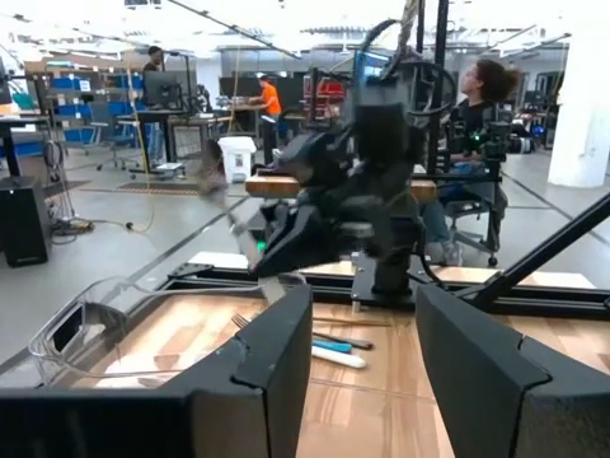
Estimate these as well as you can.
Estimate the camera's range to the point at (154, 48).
513.6 cm

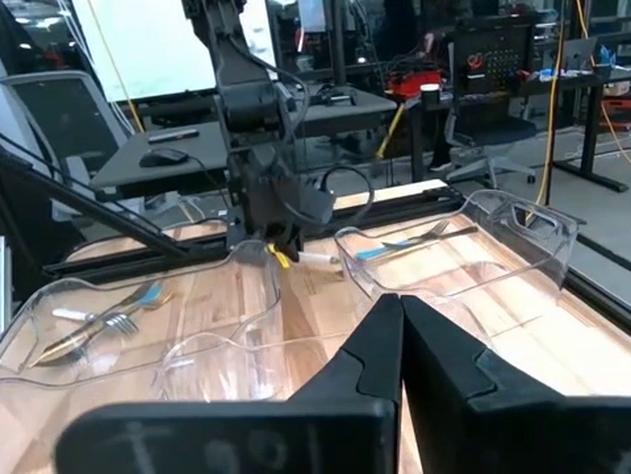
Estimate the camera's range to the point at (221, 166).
105.0 cm

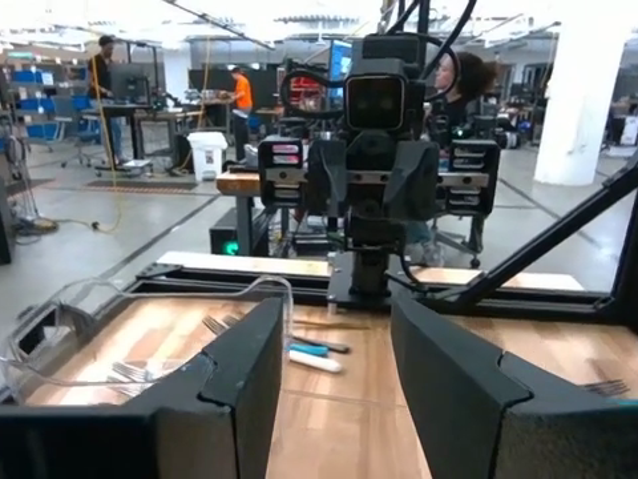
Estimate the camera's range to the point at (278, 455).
38.6 cm

